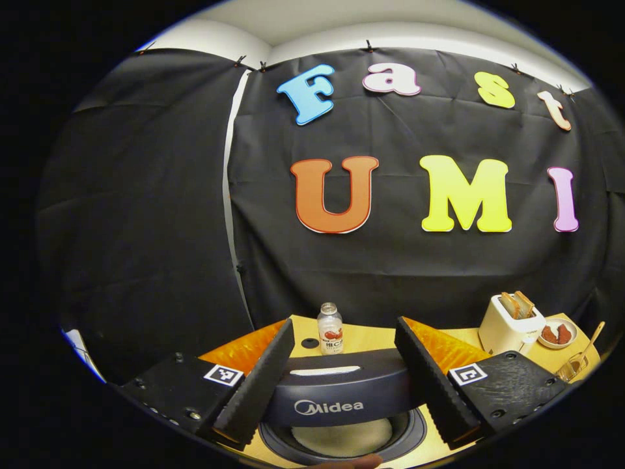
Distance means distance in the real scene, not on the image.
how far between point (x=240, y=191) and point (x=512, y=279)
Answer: They're about 106.2 cm apart.
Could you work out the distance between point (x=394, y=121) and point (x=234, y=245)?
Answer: They're about 79.0 cm apart.
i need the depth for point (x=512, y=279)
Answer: About 43.5 cm from the camera.
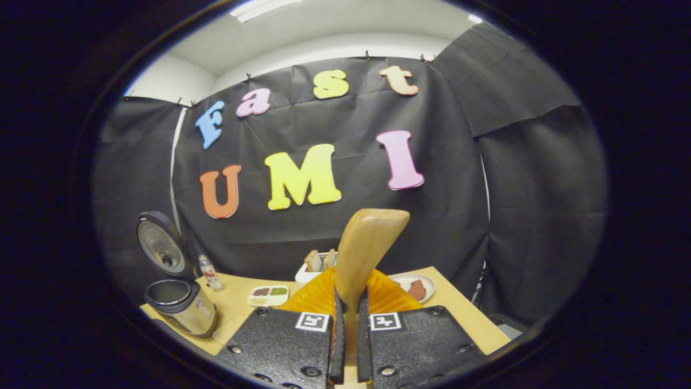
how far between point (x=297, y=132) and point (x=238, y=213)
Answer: They're about 56.1 cm apart.
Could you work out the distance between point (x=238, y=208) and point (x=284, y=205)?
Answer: They're about 26.8 cm apart.
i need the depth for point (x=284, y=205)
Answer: About 78.1 cm from the camera.
